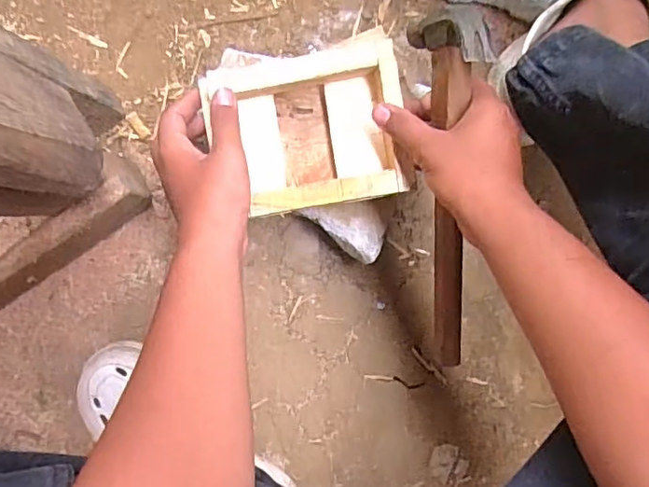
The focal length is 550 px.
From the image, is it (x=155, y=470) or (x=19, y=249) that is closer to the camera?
(x=155, y=470)

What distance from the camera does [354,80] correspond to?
1.540 ft

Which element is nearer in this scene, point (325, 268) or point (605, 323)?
point (605, 323)

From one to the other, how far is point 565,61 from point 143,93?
41.1 centimetres

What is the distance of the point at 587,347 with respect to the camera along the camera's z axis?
0.294 meters

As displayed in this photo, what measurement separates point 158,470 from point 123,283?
1.190 feet

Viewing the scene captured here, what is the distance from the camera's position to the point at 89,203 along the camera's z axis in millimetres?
459

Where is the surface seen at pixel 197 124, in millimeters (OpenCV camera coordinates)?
(-110, -103, 466)

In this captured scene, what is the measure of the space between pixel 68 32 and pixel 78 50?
23mm

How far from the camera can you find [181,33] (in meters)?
0.584

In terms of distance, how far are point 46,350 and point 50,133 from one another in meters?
0.332

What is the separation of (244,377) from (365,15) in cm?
42.9

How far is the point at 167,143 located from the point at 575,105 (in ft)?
1.043

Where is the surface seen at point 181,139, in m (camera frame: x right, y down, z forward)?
(-0.113, -0.082, 0.425)

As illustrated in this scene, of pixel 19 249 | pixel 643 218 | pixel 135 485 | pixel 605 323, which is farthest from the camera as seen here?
pixel 19 249

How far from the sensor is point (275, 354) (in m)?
0.588

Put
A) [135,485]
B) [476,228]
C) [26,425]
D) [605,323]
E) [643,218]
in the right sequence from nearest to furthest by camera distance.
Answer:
1. [135,485]
2. [605,323]
3. [476,228]
4. [643,218]
5. [26,425]

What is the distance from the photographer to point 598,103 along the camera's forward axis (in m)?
0.411

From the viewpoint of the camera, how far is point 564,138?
17.92 inches

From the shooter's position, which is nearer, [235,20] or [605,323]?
[605,323]

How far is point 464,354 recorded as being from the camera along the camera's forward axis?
604 mm

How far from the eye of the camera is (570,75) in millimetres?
433

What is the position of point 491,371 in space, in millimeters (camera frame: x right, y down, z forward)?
(183, 141, 606)
